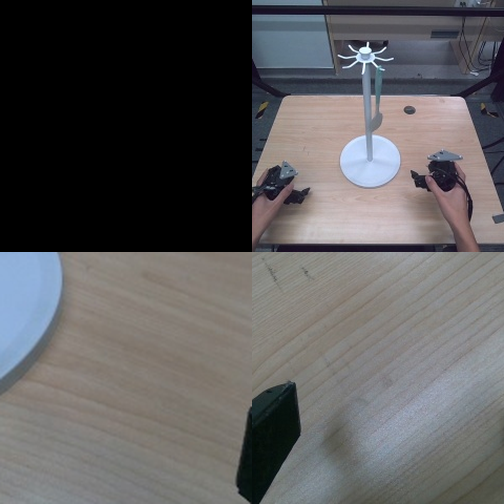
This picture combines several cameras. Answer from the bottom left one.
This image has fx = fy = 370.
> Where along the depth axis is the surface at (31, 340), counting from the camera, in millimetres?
about 195 mm
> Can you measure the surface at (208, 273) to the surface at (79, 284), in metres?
about 0.086 m
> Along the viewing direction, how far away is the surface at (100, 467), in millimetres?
about 171 mm
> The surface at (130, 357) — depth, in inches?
about 8.3 in
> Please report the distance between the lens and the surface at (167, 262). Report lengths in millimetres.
about 261 mm
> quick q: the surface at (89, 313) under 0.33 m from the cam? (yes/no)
yes
